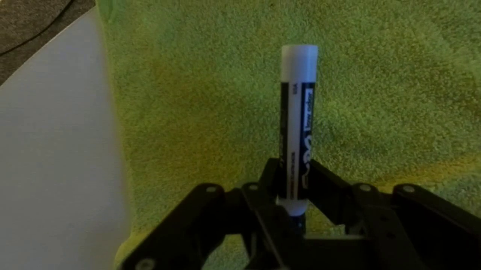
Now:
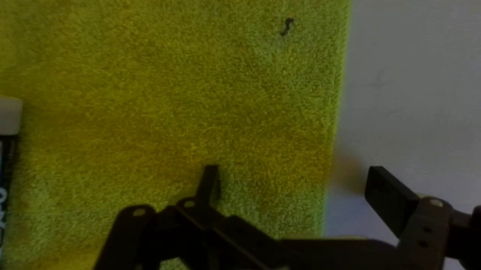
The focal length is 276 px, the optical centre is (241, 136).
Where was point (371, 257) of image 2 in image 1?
on the gripper
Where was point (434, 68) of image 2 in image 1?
out of view
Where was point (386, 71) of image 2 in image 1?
out of view
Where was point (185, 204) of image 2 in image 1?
on the gripper
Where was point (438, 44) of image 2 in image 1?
out of view
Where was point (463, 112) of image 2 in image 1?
out of view
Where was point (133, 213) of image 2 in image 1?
on the gripper
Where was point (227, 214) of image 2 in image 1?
on the gripper
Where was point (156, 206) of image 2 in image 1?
on the gripper
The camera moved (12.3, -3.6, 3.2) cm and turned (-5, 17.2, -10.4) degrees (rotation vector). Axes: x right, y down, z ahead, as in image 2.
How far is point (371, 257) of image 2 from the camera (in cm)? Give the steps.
In image 1: it moves with the camera, so can't triangulate
Depth ~ 8.7 cm
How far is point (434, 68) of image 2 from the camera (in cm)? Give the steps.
In image 1: out of view, so can't triangulate
Depth ~ 15.9 cm
